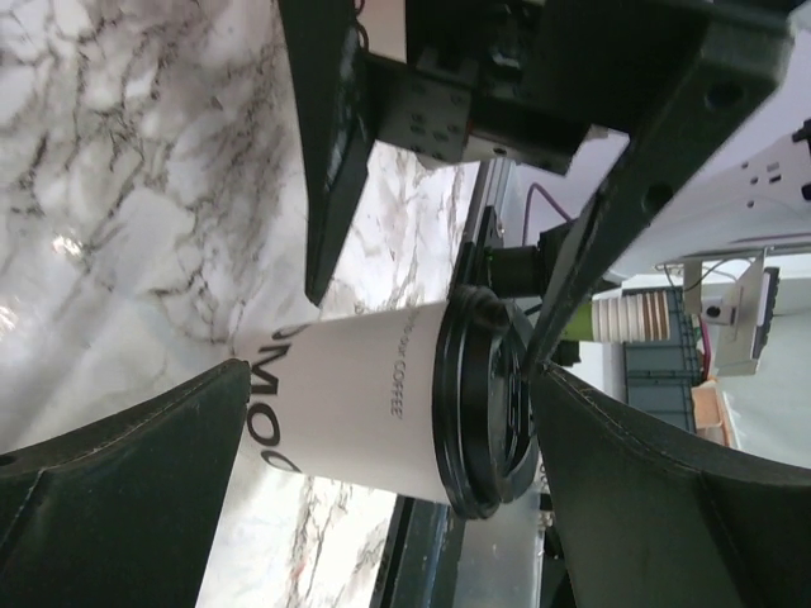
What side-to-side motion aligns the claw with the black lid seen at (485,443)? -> 31 millimetres right
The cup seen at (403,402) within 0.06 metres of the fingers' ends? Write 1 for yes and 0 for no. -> 1
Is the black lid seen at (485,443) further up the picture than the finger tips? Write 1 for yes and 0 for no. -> 0
